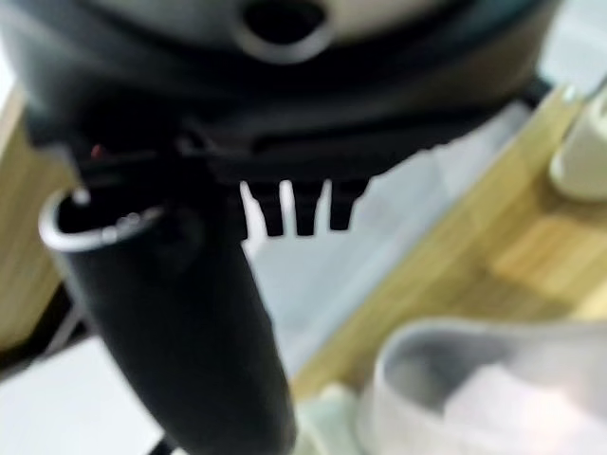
<question>What's the camera depth reading for point (581, 276)? Tell me briefly.</question>
<answer>About 218 millimeters.</answer>
<question>Which of these is closer to the viewer: point (326, 178) or point (417, 441)? Tell me briefly.</question>
<answer>Point (326, 178) is closest.</answer>
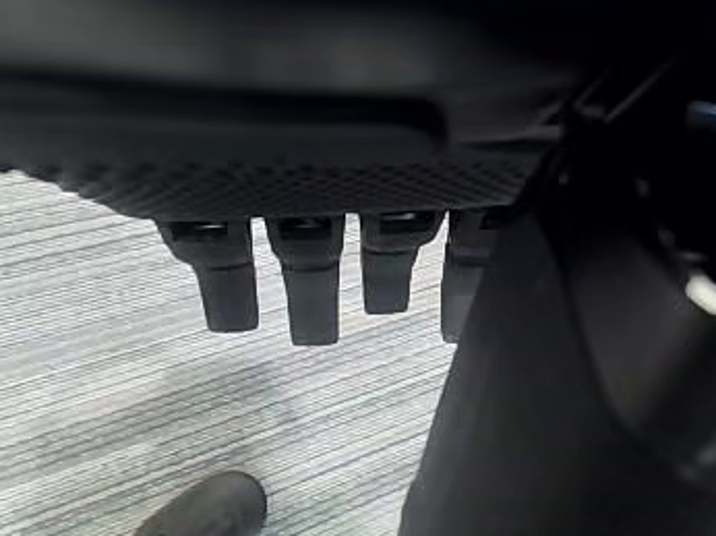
<question>What's the camera depth reading for point (121, 421)? Tell me briefly.</question>
<answer>About 511 millimeters.</answer>
<question>Which of these is closer to the viewer: point (154, 429) or point (425, 514)? Tell me briefly.</question>
<answer>Point (425, 514) is closest.</answer>
